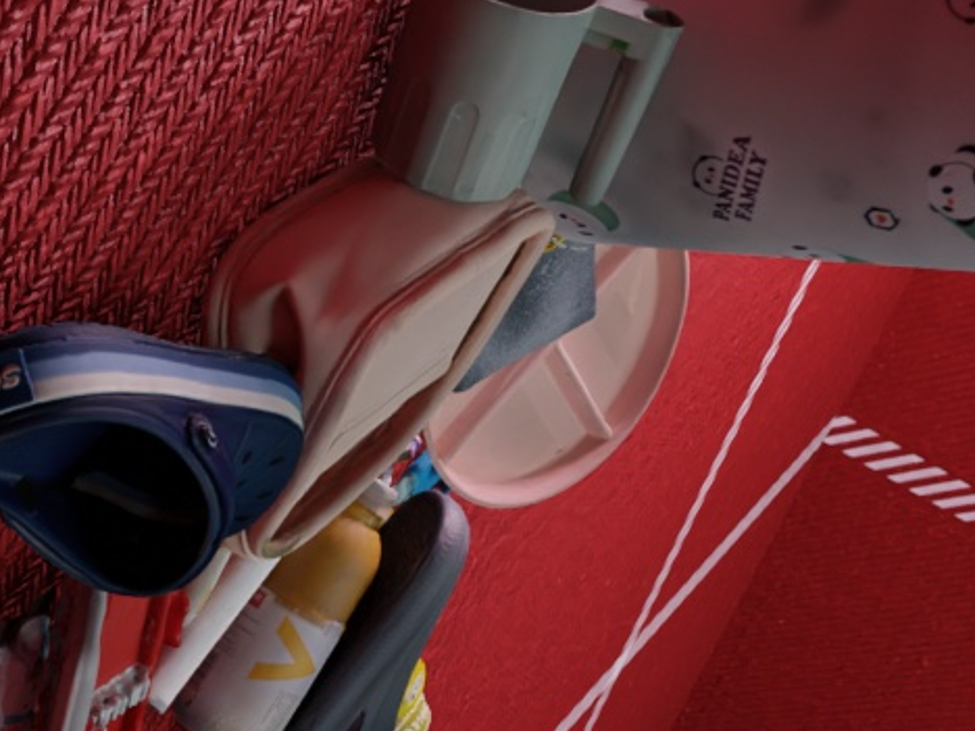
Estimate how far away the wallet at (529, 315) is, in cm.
115.2
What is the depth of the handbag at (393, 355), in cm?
98.3
